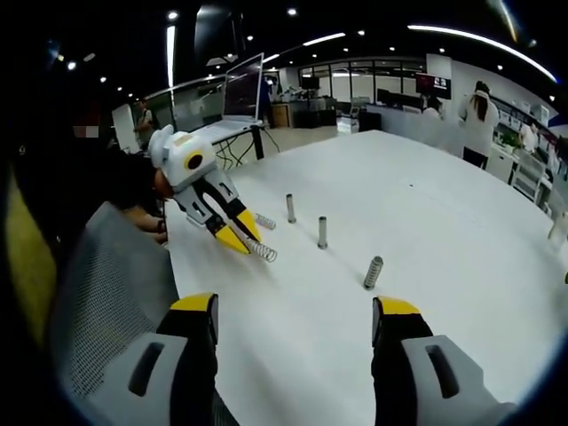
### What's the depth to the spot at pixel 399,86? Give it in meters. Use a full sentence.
The distance between the lens and the spot at pixel 399,86 is 3.71m.

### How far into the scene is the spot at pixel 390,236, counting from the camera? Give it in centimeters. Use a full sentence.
From the viewpoint of this photo, the spot at pixel 390,236 is 30cm away.

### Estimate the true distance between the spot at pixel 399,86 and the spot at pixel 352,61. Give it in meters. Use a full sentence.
Taking depth into account, the spot at pixel 399,86 and the spot at pixel 352,61 are 1.67m apart.

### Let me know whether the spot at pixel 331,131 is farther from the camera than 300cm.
yes

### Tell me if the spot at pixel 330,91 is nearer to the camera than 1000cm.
yes

